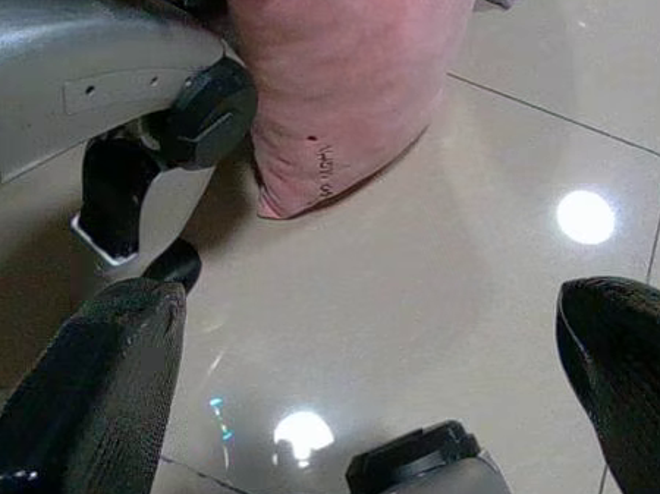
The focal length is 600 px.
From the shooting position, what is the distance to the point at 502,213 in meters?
0.699

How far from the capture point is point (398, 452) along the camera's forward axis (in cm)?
33.5

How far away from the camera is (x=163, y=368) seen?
89 millimetres

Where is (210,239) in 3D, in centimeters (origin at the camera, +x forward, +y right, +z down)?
(66.5, -13.3, -0.8)

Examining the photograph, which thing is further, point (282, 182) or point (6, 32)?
point (282, 182)

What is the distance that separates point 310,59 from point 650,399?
1.387 ft

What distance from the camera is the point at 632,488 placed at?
0.083 metres

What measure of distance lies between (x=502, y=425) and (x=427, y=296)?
0.505 feet

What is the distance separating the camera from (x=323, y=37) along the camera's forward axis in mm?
446

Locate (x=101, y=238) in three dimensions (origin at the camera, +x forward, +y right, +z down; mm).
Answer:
(488, -187, -7)

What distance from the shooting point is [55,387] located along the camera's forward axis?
6.4 centimetres

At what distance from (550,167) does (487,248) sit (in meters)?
0.138

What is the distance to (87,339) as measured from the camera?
0.071 m

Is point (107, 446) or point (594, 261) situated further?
point (594, 261)

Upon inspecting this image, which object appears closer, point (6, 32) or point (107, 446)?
point (107, 446)

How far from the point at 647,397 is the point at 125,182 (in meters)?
0.419

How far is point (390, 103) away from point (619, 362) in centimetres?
51.1

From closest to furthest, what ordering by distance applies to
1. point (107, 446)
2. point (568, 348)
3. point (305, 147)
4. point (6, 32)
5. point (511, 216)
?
point (107, 446) < point (568, 348) < point (6, 32) < point (305, 147) < point (511, 216)

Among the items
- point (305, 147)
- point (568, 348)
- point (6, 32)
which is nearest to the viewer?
point (568, 348)

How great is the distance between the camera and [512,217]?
699 millimetres

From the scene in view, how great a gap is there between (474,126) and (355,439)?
397mm

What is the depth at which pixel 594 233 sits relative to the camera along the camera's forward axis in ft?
2.276

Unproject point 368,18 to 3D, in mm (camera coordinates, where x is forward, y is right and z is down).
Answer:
(453, 29, -174)
